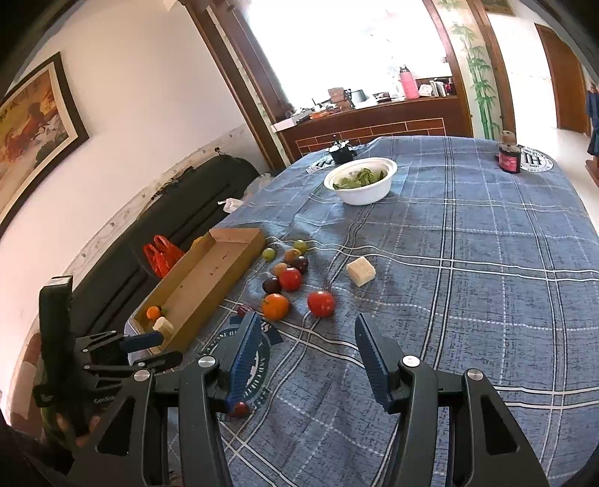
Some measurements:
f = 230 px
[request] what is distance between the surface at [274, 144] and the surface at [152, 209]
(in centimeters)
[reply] Roughly 110.9 centimeters
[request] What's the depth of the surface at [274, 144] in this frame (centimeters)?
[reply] Roughly 175.9 centimeters
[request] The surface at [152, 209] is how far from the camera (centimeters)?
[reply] Roughly 120.4 centimeters
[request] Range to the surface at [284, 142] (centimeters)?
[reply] Roughly 154.8 centimeters
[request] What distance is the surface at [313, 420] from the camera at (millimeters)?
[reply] Roughly 183 millimeters
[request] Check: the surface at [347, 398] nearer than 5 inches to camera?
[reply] No
